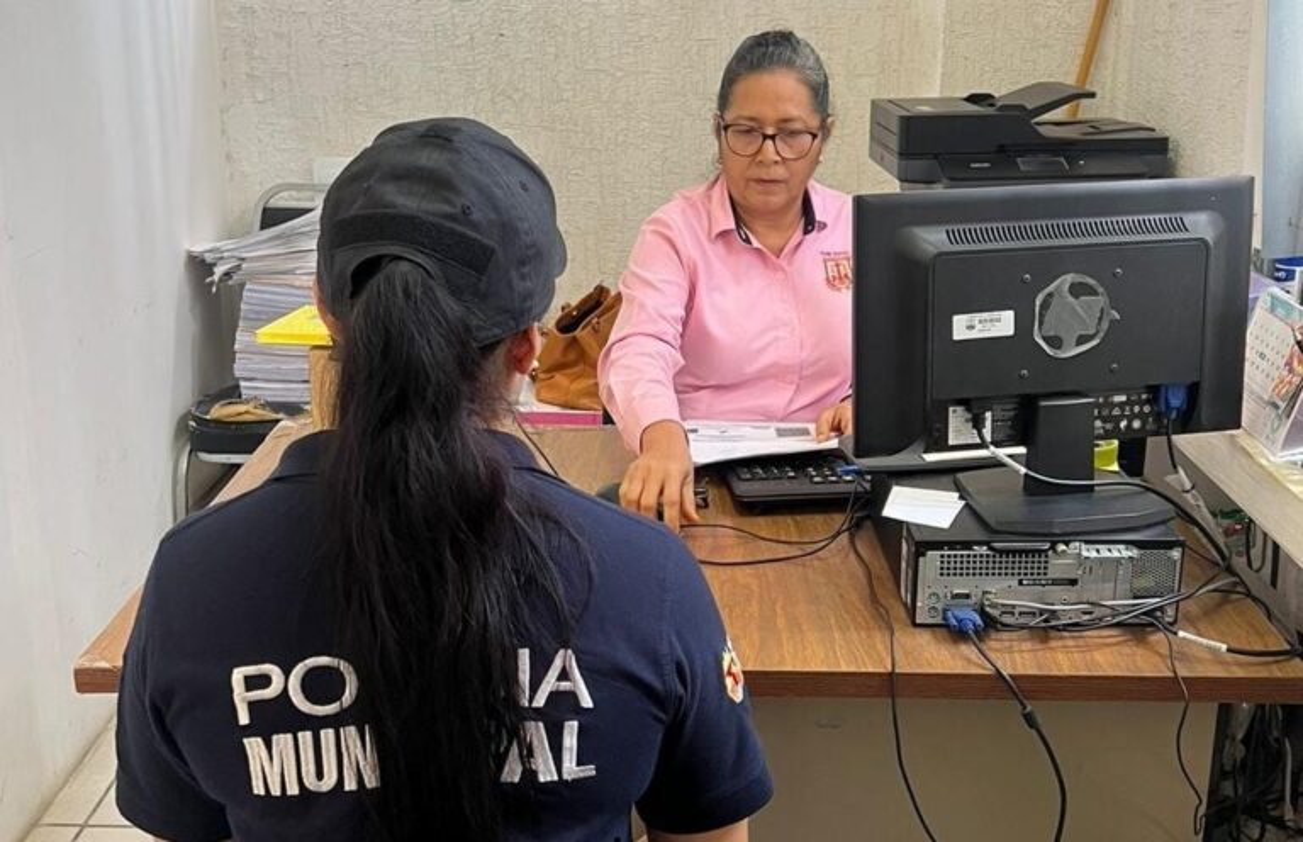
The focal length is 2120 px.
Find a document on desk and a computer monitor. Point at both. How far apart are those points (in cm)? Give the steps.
Document on desk: at (749, 440), depth ≈ 275.5 cm
Computer monitor: at (1047, 333), depth ≈ 232.4 cm
Gap across the image ≈ 33.1 cm
Depth gap = 275.5 - 232.4 = 43.1 cm
Distance = sqrt(gap across the image^2 + depth gap^2) = sqrt(33.1^2 + 43.1^2) = 54.3 cm
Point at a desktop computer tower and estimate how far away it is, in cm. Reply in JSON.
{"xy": [1020, 566], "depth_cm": 232.6}
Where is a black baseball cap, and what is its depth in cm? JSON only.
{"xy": [447, 223], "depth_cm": 176.9}
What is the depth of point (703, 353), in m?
3.086
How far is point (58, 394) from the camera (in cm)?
333.9
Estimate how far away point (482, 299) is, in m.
1.791
